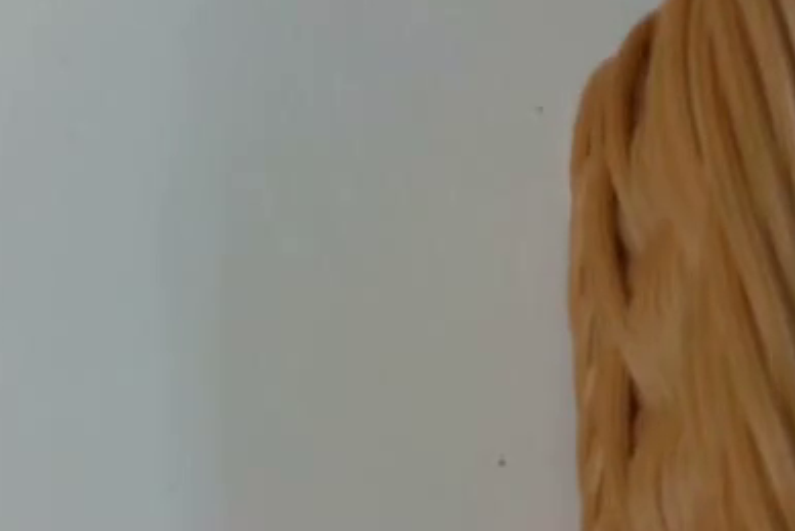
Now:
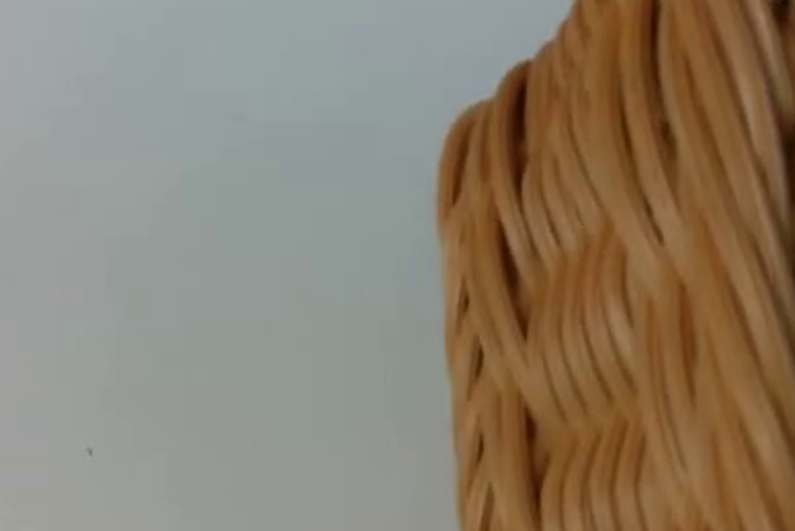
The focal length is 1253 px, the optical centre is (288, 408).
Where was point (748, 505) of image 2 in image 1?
moved
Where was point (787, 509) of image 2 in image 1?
moved
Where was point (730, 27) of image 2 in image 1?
moved
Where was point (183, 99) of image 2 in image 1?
out of view
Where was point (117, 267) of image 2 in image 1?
out of view
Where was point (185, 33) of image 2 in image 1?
out of view
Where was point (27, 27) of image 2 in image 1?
out of view
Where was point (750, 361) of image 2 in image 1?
moved
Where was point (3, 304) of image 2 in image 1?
out of view
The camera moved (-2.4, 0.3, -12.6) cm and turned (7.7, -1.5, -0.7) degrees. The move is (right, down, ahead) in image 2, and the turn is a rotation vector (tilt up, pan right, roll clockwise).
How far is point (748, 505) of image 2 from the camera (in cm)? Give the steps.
In image 1: it moved, so can't triangulate
Depth by eye ~ 10.8 cm
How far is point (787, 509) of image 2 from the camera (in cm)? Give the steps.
In image 1: it moved, so can't triangulate
Depth by eye ~ 10.7 cm
